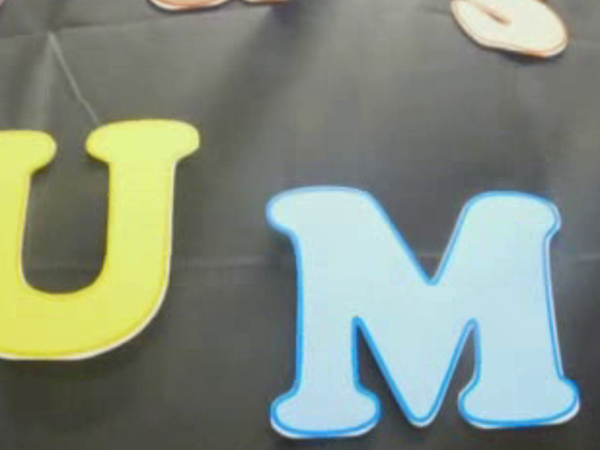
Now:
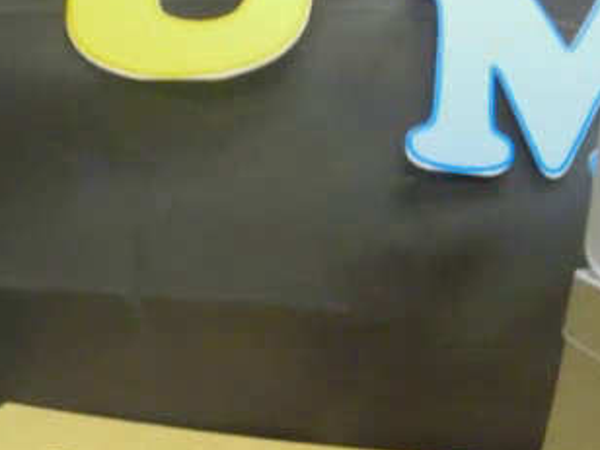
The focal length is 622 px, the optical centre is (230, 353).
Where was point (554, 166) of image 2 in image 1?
[421, 414]
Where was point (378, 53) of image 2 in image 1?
[241, 312]
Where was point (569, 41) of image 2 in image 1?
[432, 275]
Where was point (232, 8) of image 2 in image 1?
[93, 279]
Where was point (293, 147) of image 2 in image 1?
[158, 421]
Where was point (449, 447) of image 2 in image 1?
out of view
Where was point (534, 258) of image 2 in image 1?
out of view
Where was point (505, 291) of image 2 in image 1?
out of view
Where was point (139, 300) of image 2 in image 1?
out of view
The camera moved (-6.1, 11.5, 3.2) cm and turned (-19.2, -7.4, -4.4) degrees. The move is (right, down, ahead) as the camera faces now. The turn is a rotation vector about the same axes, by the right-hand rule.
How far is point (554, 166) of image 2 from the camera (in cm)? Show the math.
Same point in image 1: (421, 414)
Lens distortion: too large to triangulate
Depth by eye ≈ 64.3 cm
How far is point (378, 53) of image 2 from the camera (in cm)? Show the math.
Same point in image 1: (241, 312)
Lens distortion: too large to triangulate
Depth by eye ≈ 63.5 cm
